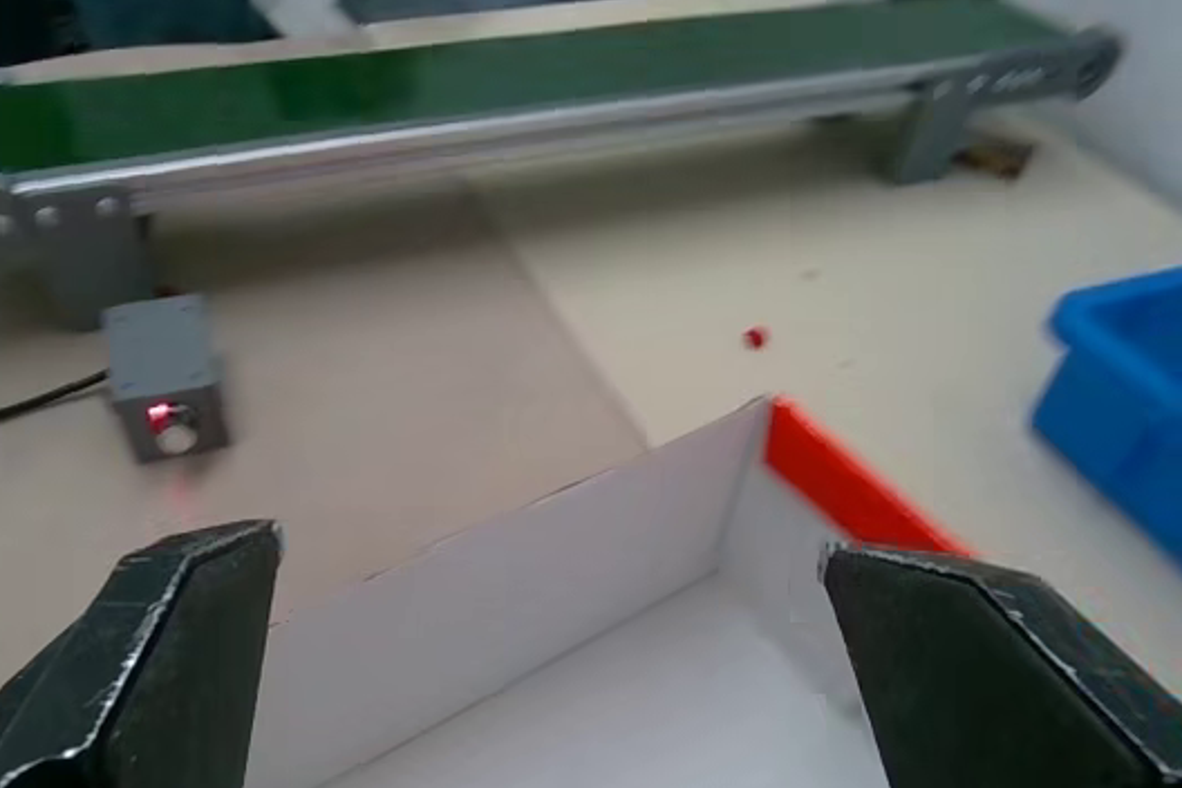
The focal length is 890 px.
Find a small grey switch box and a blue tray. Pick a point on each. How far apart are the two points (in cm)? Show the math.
Small grey switch box: at (169, 401), depth ≈ 32.6 cm
Blue tray: at (1127, 408), depth ≈ 33.1 cm
Gap across the image ≈ 35.7 cm
Depth gap = 33.1 - 32.6 = 0.5 cm
Straight-line distance = sqrt(gap across the image^2 + depth gap^2) = sqrt(35.7^2 + 0.5^2) = 35.7 cm
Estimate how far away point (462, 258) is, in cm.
44.9
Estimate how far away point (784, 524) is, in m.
0.270
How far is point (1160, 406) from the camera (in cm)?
31.6
